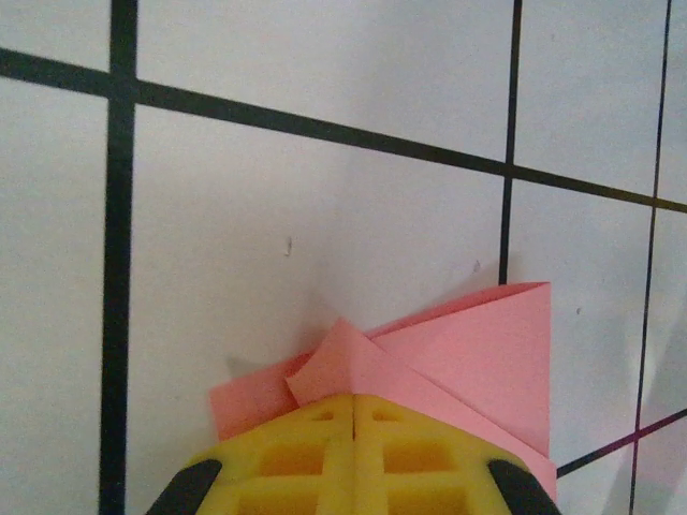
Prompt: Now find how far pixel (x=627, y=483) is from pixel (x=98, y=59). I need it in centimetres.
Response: Roughly 23.2 cm in a straight line.

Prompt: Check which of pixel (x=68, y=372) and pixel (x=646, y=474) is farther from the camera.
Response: Pixel (x=646, y=474) is more distant.

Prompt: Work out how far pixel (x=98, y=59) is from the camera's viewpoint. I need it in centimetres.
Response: I'd say 6.6 cm.

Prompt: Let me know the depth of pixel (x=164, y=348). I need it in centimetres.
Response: Roughly 7.4 cm from the viewpoint.

